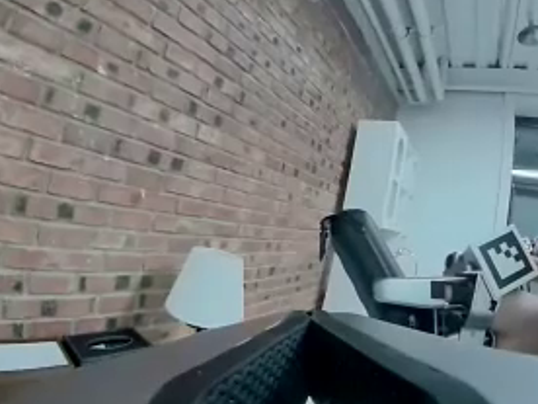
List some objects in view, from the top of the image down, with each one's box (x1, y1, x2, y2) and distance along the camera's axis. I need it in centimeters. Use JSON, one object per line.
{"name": "white cabinet", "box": [324, 121, 417, 314], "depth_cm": 175.5}
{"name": "black office chair", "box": [320, 209, 478, 336], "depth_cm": 28.5}
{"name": "white lamp", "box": [166, 246, 244, 330], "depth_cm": 70.6}

